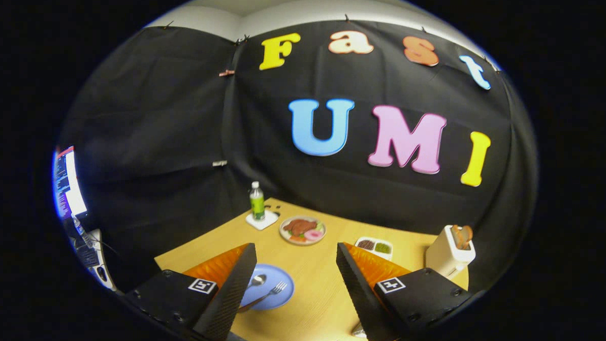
**Give a pixel on a small white dish, and its distance along the optical axis in centimeters.**
(x=374, y=246), 55.1 centimeters

**i need the depth for the blue plate**
About 32.5 centimeters

**depth from camera for the point at (x=349, y=77)**
About 65.1 centimeters

**Which is farther from the spot the photo was taken from, the point at (x=263, y=101) or the wooden table near (x=316, y=293)?**
The point at (x=263, y=101)

**Check which of the point at (x=290, y=131) and the point at (x=345, y=293) is farther from the camera.**
The point at (x=290, y=131)

